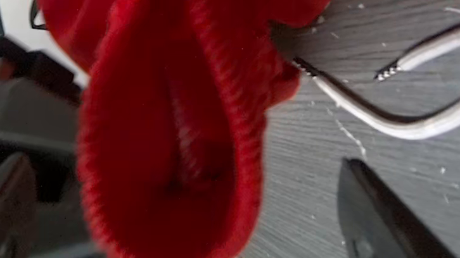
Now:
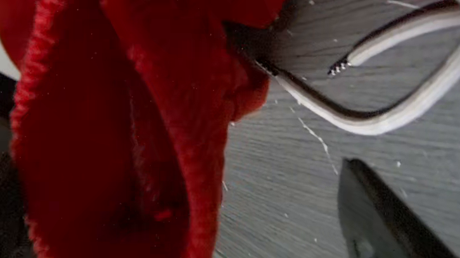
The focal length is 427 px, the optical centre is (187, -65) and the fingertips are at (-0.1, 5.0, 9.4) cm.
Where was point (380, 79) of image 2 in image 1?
[430, 85]
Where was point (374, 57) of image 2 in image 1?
[427, 62]
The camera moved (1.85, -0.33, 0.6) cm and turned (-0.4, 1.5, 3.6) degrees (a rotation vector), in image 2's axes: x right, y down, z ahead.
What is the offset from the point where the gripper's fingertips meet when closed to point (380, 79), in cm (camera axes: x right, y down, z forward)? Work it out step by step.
Same point in image 1: (430, 85)
Lens distortion: small
With the camera's turn undone = (430, 85) rotated by (0.4, -1.5, -3.6) degrees = (424, 65)
Parallax in x = 424 - 380 = 44 px
Pixels from centre = 424 - 187 = 237 px
Depth = (focal length * move right - pixels from centre * move ahead) / parallax = (427 * 1.85 - 237 * 0.6) / 44 = (789.95 - 142.2) / 44 = 647.75 / 44 = 14.7 cm
Right of the camera: about 6.7 cm
Down from the camera: about 4.7 cm
From the fingertips = (right, down, depth) - fingertips = (6.7, 4.7, 14.7) - (-0.1, 5.0, 9.4) = (6.8, -0.3, 5.3) cm
Between the fingers? no
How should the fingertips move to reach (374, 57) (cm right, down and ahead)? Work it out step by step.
Same point in image 1: (427, 62)
Lens distortion: small
With the camera's turn undone = (427, 62) rotated by (0.4, -1.5, -3.6) degrees = (419, 42)
Parallax in x = 419 - 374 = 45 px
Pixels from centre = 419 - 187 = 232 px
Depth = (focal length * move right - pixels from centre * move ahead) / parallax = (427 * 1.85 - 232 * 0.6) / 45 = (789.95 - 139.2) / 45 = 650.75 / 45 = 14.5 cm
Right of the camera: about 6.4 cm
Down from the camera: about 3.9 cm
From the fingertips = (right, down, depth) - fingertips = (6.4, 3.9, 14.5) - (-0.1, 5.0, 9.4) = (6.5, -1.1, 5.1) cm
Between the fingers? no
